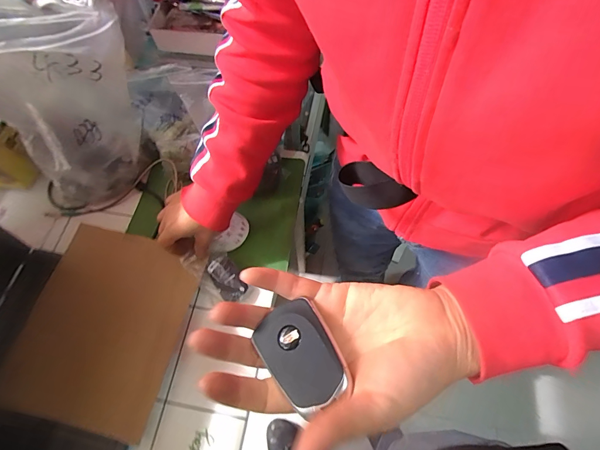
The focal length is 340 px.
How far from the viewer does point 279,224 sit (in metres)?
0.52

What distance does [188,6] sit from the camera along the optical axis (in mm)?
434

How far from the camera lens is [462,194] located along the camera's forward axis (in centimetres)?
22.7

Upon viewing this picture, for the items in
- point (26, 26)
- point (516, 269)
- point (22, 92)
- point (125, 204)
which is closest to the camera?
point (516, 269)

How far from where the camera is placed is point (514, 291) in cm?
18.6

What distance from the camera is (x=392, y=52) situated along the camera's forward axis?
0.17 m

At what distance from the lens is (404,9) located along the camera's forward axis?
154mm

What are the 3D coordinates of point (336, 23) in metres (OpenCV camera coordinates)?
(0.019, -0.104, 0.177)

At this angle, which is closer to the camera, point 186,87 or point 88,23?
point 88,23

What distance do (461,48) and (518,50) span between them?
22mm

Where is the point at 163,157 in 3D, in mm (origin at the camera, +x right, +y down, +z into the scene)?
(-204, -100, 512)

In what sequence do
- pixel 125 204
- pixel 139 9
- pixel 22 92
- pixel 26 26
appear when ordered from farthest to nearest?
1. pixel 125 204
2. pixel 139 9
3. pixel 22 92
4. pixel 26 26

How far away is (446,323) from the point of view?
0.618ft

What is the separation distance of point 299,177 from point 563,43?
1.401 ft

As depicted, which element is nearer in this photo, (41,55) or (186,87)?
(41,55)

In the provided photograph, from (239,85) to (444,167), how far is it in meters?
0.23

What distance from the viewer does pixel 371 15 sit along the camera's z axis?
0.16m

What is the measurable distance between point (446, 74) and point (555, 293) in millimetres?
122

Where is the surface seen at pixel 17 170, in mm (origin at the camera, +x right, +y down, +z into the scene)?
(-419, -80, 508)

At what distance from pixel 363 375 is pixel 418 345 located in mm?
32

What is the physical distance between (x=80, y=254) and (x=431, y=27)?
0.50 meters

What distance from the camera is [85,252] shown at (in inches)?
18.89

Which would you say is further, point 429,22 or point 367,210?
point 367,210
